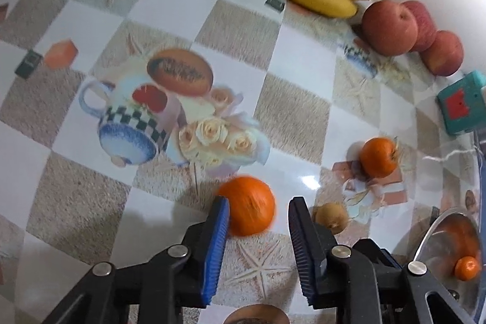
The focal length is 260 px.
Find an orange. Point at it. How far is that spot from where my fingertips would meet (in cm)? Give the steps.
Where the fingertips would meet: at (256, 202), depth ~ 13.1 cm
Orange: at (249, 206), depth ~ 14.0 cm
Ahead = object depth - fingertip depth = 14.0 - 13.1 = 0.9 cm
Right of the fingertips ~ -0.3 cm
Down from the fingertips ~ 0.5 cm
Distance = sqrt(ahead**2 + right**2 + down**2) = sqrt(0.9**2 + (-0.3)**2 + 0.5**2) = 1.1 cm
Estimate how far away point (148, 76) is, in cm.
17.3
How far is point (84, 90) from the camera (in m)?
0.15
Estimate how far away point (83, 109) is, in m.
0.15
